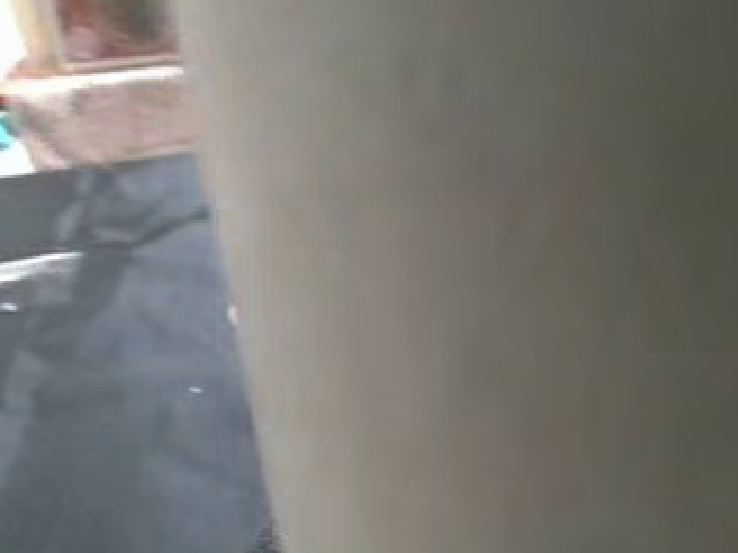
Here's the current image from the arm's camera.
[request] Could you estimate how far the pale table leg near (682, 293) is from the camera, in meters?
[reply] 0.044 meters
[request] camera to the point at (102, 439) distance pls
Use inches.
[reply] 18.3 inches
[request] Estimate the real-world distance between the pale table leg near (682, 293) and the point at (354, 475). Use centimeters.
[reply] 2.3 centimeters
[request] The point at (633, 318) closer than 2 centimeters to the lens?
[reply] no
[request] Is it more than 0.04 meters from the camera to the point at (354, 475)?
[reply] yes
